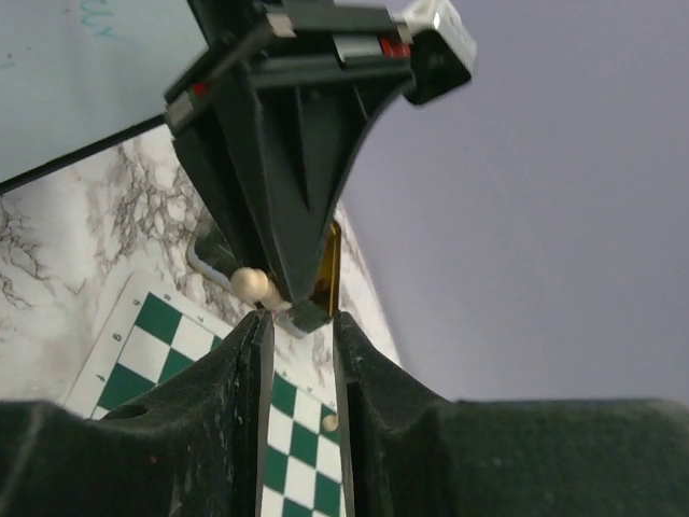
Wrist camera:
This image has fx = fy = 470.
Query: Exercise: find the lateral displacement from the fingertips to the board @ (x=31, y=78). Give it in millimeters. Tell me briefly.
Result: That's 185 millimetres left.
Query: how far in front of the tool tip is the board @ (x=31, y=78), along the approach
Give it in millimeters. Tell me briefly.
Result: It's 210 millimetres.
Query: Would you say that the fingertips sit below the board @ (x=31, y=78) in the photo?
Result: Yes.
